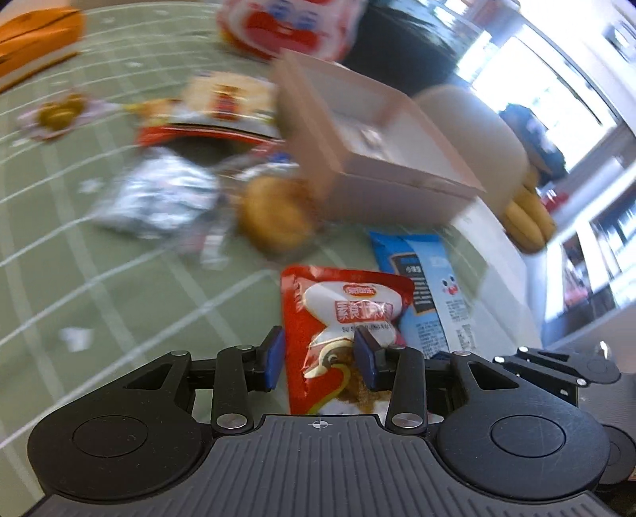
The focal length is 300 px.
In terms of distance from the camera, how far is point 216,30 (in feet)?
1.25

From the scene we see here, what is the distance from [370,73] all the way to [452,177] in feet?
6.78

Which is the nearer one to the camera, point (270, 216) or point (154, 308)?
point (154, 308)

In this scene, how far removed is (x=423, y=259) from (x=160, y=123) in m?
0.24

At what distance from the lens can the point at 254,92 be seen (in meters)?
0.23

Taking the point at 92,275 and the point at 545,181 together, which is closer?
the point at 92,275

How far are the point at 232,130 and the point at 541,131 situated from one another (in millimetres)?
2423

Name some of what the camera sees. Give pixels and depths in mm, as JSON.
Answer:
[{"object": "blue packet", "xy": [429, 286], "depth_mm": 220}, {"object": "red snack packet", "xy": [346, 302], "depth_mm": 161}, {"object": "box", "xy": [381, 179], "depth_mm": 216}, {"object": "red-edged bread packet", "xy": [223, 99], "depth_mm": 205}, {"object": "silver packet", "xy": [158, 195], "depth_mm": 168}]

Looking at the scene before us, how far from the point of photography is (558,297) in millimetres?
2177

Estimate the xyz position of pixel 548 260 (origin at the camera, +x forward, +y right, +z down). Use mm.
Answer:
(2942, 2911, -26)

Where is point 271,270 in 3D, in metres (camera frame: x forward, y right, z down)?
(0.191, -0.031, 0.005)

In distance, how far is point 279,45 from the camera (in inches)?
14.04

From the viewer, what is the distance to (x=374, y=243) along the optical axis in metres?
0.25

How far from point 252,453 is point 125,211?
16.3 cm

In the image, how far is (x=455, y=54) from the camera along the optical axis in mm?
1507

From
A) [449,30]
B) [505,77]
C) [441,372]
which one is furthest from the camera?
[505,77]

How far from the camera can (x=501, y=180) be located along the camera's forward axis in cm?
65.1

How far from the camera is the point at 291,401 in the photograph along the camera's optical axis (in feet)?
0.43
